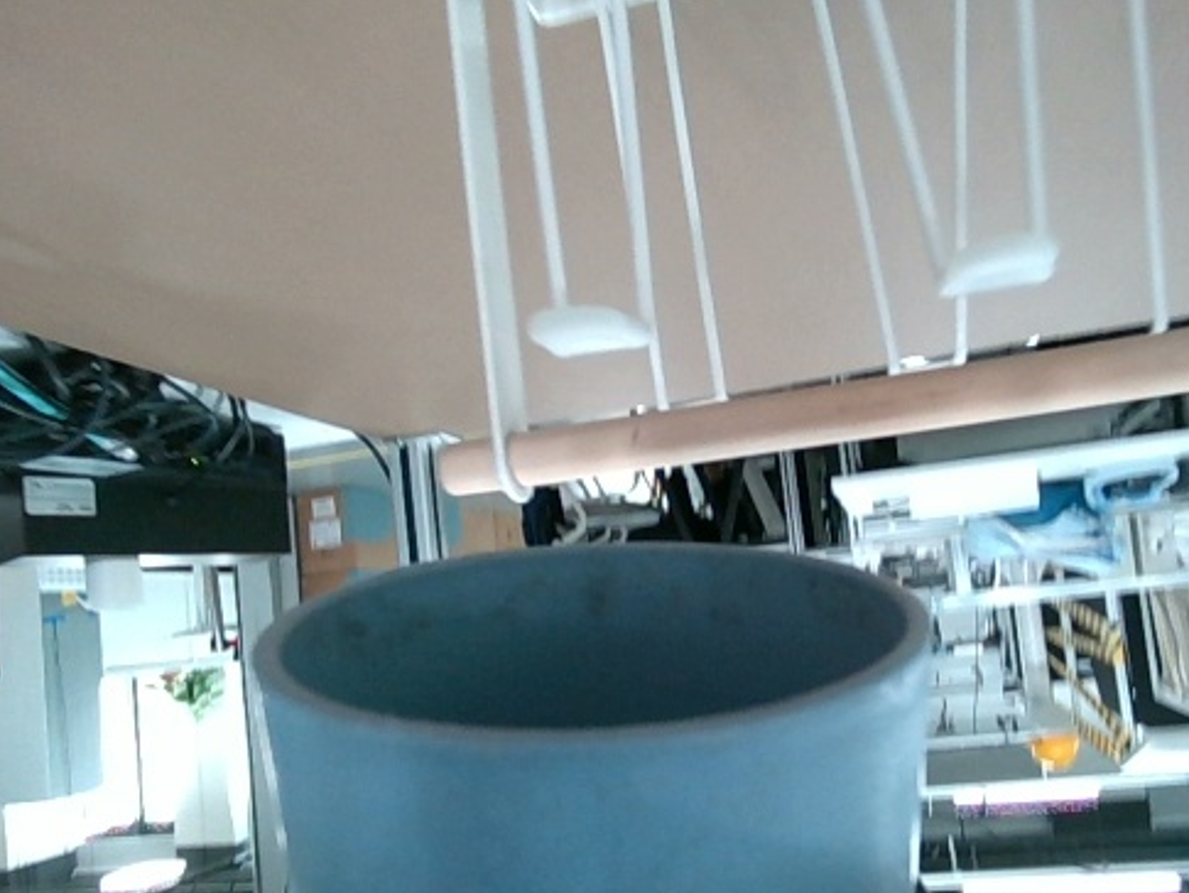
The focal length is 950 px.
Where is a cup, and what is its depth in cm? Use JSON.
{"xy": [599, 783], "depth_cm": 7.7}
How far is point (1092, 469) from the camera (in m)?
1.94
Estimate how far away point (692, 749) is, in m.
0.08
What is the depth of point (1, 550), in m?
0.76
